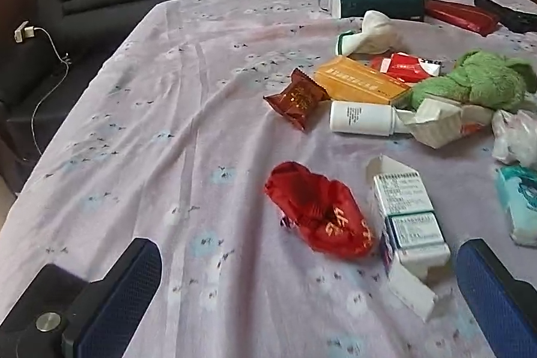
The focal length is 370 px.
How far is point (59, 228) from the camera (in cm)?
26.5
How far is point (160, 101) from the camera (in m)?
0.431
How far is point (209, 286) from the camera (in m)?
0.233
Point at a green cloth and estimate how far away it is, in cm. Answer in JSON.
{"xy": [490, 80], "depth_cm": 32.4}
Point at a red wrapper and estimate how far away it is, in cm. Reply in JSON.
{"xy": [316, 205], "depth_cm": 26.1}
